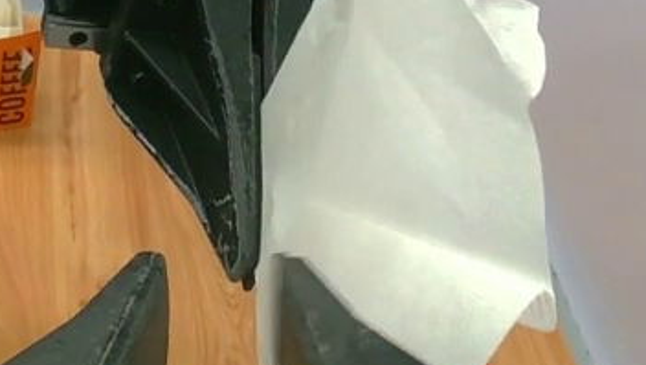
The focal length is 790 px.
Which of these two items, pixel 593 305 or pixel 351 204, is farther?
pixel 593 305

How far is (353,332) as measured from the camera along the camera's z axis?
0.103 meters

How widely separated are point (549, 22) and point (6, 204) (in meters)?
0.585

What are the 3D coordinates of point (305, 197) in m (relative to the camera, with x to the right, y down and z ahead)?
(-0.004, 0.003, 0.173)

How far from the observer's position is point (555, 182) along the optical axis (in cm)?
84.8

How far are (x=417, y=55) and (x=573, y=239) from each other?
0.714m

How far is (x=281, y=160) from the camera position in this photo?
18.7 centimetres

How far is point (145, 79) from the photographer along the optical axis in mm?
234

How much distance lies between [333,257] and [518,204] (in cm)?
4.1

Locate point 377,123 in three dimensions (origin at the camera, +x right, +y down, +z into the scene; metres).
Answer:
(0.010, -0.011, 0.154)

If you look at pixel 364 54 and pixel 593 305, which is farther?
pixel 593 305

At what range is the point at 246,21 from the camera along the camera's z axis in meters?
0.202

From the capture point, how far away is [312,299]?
0.384 ft

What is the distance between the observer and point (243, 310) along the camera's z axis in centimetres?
66.9

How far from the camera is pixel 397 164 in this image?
15.2cm

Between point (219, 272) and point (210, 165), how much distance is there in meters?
0.479

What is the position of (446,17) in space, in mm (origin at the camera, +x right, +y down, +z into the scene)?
(21, -29, 142)

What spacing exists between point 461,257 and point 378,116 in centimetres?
3.1

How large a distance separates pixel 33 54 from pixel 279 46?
1.606ft

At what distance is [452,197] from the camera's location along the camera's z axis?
0.479 feet
